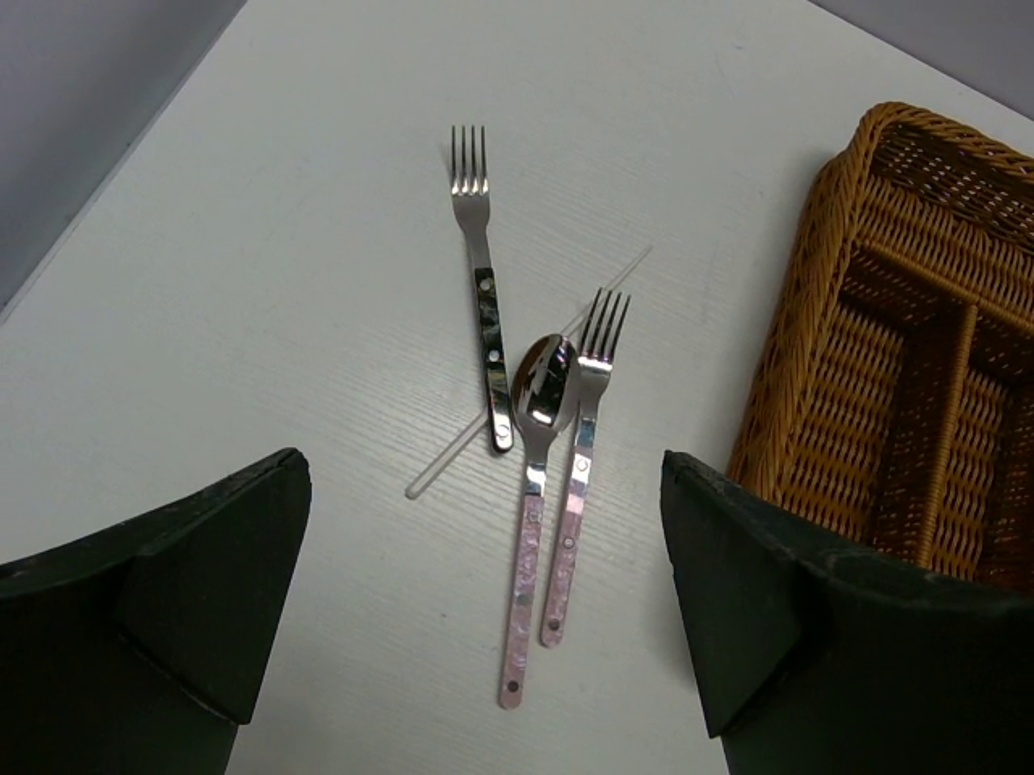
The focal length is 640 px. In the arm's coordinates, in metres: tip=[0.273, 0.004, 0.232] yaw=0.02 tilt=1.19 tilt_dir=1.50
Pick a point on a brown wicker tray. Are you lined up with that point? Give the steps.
Brown wicker tray: at (889, 428)
Where the gripper would land if lowered vertically: (411, 535)
Offset right in the image ≈ 0.314 m
Offset up in the image ≈ 0.074 m
Image right, in the arm's axes = (cos(yaw), sin(yaw)) = (cos(0.02), sin(0.02)) = (1.000, 0.020)
Image up, in the arm's axes = (-sin(yaw), cos(yaw)) = (-0.020, 1.000)
Move = offset right × image right + offset up × image up = 0.314 × (1.000, 0.020) + 0.074 × (-0.020, 1.000) = (0.313, 0.080) m
Goal = tip + move = (0.273, 0.004) + (0.313, 0.080) = (0.586, 0.084) m
Distance to move = √(0.313² + 0.080²) = 0.323 m
Lined up (within 0.02 m)? 0.323 ≥ 0.02, so no
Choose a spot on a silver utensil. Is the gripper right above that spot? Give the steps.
Silver utensil: at (546, 380)
Where the gripper would land if lowered vertically: (411, 535)
Offset right in the image ≈ 0.074 m
Offset up in the image ≈ 0.090 m
Image right, in the arm's axes = (cos(yaw), sin(yaw)) = (cos(0.02), sin(0.02)) = (1.000, 0.020)
Image up, in the arm's axes = (-sin(yaw), cos(yaw)) = (-0.020, 1.000)
Move = offset right × image right + offset up × image up = 0.074 × (1.000, 0.020) + 0.090 × (-0.020, 1.000) = (0.072, 0.091) m
Goal = tip + move = (0.273, 0.004) + (0.072, 0.091) = (0.345, 0.095) m
Distance to move = √(0.072² + 0.091²) = 0.116 m
Lined up (within 0.02 m)? 0.116 ≥ 0.02, so no
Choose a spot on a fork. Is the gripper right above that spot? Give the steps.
Fork: at (601, 335)
Where the gripper would land if lowered vertically: (411, 535)
Offset right in the image ≈ 0.116 m
Offset up in the image ≈ 0.128 m
Image right, in the arm's axes = (cos(yaw), sin(yaw)) = (cos(0.02), sin(0.02)) = (1.000, 0.020)
Image up, in the arm's axes = (-sin(yaw), cos(yaw)) = (-0.020, 1.000)
Move = offset right × image right + offset up × image up = 0.116 × (1.000, 0.020) + 0.128 × (-0.020, 1.000) = (0.113, 0.130) m
Goal = tip + move = (0.273, 0.004) + (0.113, 0.130) = (0.386, 0.134) m
Distance to move = √(0.113² + 0.130²) = 0.172 m
Lined up (within 0.02 m)? 0.172 ≥ 0.02, so no
